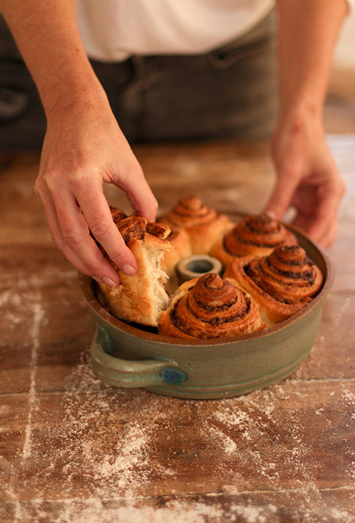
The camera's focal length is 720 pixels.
In this picture, how far from the camera is the ceramic baking dish at (204,355)? 0.676 m
In this picture, how far from the camera is the spot at (144,201)? 0.722 m
In this picture, how far from the camera is the cinnamon roll at (148,276)? 0.711 m
In this picture, how far from the camera is the spot at (294,254)? 0.731 m
In this picture, how far from the camera is the spot at (33,380)? 0.763 m
